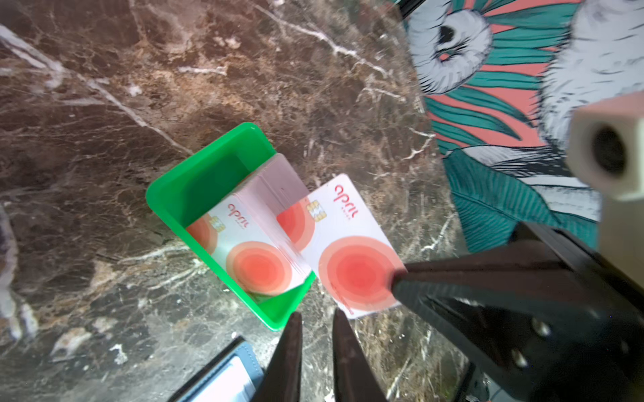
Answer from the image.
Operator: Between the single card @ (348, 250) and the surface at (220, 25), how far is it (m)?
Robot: about 0.241m
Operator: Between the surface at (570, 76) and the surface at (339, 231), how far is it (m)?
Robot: about 0.570m
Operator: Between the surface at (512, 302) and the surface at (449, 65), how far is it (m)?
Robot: about 0.602m
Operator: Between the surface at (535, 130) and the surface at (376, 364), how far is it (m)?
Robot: about 0.516m
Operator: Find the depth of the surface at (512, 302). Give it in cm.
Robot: about 9.0cm
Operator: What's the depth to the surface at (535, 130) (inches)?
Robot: about 17.8in
